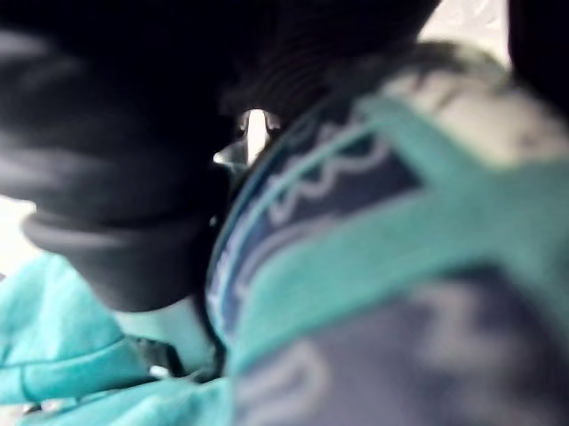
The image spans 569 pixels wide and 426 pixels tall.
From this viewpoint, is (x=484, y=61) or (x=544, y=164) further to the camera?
(x=484, y=61)

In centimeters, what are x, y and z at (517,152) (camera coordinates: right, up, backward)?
(6.5, 2.0, -7.2)

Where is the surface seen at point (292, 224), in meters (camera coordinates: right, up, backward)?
(0.005, 0.000, -0.090)

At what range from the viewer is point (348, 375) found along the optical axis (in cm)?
6.2

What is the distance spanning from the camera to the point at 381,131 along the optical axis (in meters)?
0.088

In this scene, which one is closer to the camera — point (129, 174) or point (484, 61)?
point (129, 174)

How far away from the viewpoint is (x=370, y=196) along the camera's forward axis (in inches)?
3.18

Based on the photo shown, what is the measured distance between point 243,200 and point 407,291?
2.00 inches

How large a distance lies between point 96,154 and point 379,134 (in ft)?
0.269

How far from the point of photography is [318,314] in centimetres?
7.2

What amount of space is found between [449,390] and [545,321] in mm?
24

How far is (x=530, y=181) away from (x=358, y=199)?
42 mm

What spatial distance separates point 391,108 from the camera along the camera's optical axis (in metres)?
0.091

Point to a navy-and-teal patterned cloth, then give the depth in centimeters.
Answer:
(400,221), 7.4 centimeters

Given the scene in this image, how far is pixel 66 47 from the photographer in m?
0.067

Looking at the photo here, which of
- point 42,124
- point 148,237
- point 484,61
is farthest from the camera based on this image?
point 484,61

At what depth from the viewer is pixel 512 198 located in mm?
67

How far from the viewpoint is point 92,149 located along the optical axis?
65mm
